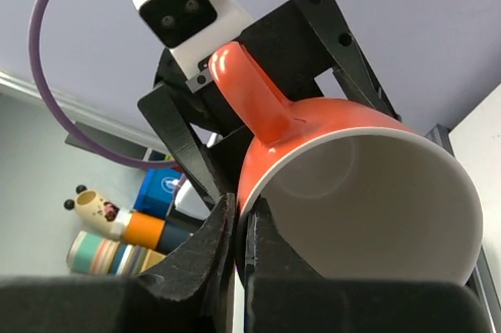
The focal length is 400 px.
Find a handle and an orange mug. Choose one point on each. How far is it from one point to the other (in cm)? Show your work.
Handle: at (245, 84), depth ≈ 12.6 cm
Orange mug: at (369, 200), depth ≈ 19.2 cm
Difference across the image ≈ 7.2 cm
Depth difference = 19.2 - 12.6 = 6.6 cm
Distance = √(difference across the image² + depth difference²) = √(7.2² + 6.6²) = 9.8 cm
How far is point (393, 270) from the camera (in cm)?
16.4
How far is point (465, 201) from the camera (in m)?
0.136
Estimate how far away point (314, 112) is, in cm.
15.2
